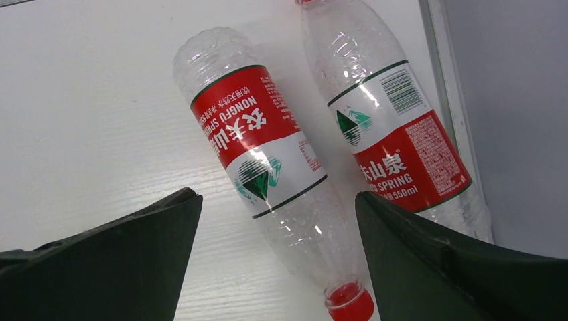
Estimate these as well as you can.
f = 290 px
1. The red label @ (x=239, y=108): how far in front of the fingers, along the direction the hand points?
6.1 cm
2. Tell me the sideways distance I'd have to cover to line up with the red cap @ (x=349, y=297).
5.0 cm right
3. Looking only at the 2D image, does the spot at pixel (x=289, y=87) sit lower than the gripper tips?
no
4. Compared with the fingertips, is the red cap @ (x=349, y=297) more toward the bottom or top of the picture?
bottom
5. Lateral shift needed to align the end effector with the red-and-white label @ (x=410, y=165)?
8.3 cm right
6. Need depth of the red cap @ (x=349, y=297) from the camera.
20.1 cm
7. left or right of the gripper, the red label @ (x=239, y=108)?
left
